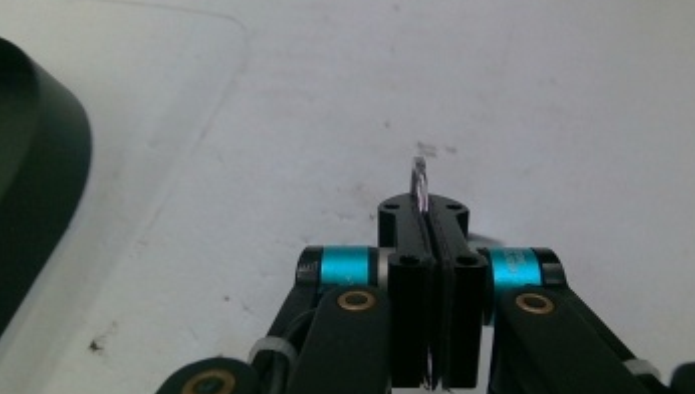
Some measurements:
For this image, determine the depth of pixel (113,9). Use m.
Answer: Pixel (113,9) sits about 0.258 m away.
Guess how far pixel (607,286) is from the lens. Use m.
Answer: It's about 0.137 m away.
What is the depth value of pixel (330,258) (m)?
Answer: Roughly 0.089 m.
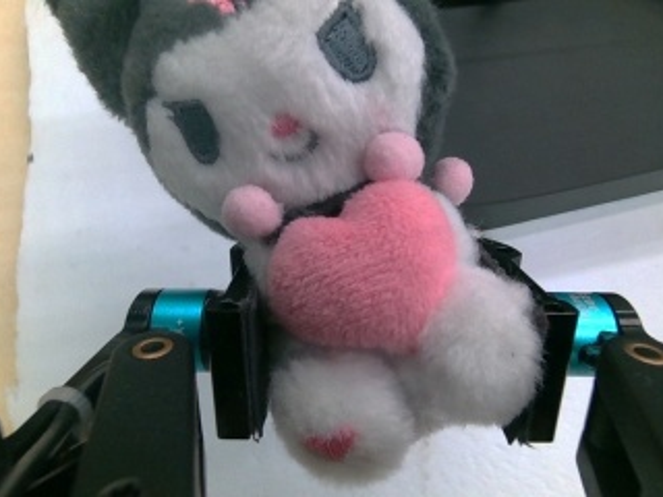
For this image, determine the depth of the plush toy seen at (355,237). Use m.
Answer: The plush toy seen at (355,237) sits about 0.074 m away.
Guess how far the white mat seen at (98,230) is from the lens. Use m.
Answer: It's about 0.189 m away.
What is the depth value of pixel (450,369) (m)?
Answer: Roughly 0.070 m.
